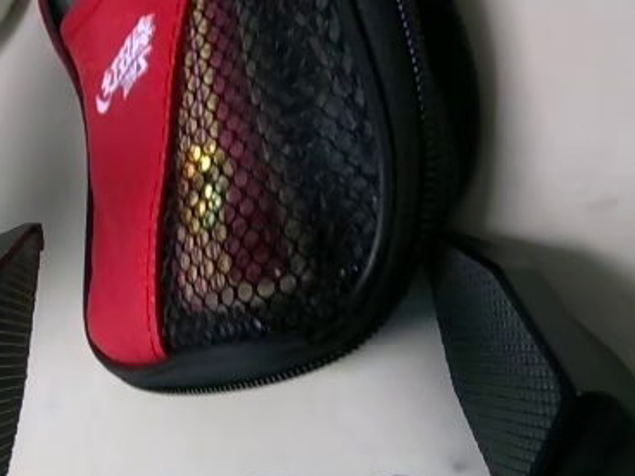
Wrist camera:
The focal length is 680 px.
* **the spot at pixel (188, 100) depth value:** 6in.
* **shallower of the flat paddle-shaped black-and-red fabric case at (133, 138) and the spot at pixel (26, 307):** The spot at pixel (26, 307).
* **the spot at pixel (349, 4) distance from viewpoint:** 5in.
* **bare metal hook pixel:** Bare metal hook not found.
